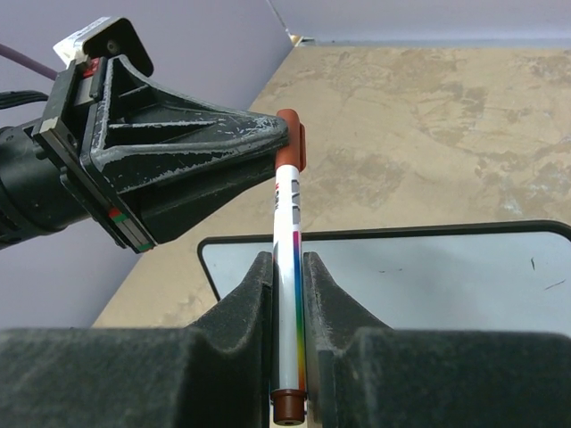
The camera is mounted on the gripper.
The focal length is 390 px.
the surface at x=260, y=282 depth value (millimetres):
107
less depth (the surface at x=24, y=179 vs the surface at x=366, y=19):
surface at x=24, y=179
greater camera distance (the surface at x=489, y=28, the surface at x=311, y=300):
surface at x=489, y=28
